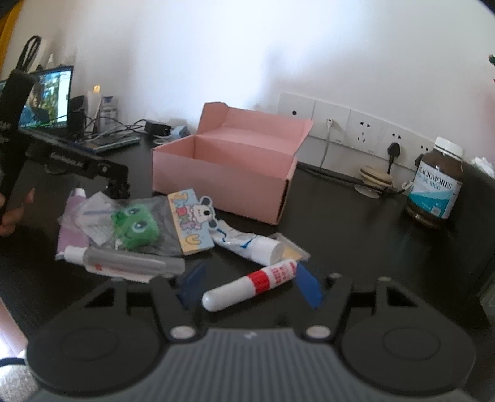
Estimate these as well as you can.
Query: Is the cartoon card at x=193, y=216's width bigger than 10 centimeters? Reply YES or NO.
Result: NO.
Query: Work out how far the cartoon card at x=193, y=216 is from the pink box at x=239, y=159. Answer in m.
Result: 0.160 meters.
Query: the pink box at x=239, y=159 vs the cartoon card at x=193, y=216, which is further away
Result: The pink box.
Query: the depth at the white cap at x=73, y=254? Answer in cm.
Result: 15.0 centimeters.
